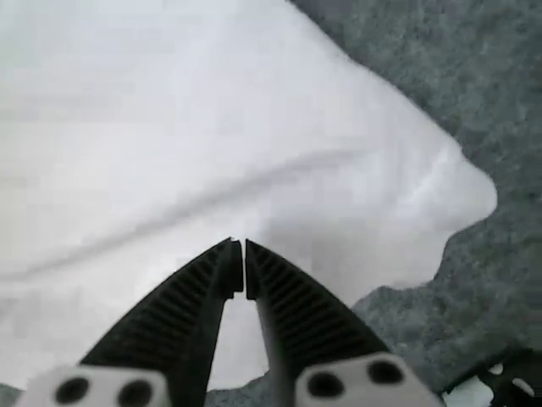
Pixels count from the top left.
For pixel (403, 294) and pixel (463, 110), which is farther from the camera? The farther one is pixel (403, 294).
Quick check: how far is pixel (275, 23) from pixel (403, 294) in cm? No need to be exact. That's roughly 12 cm.
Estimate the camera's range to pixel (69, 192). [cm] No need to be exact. Maybe 15 cm.
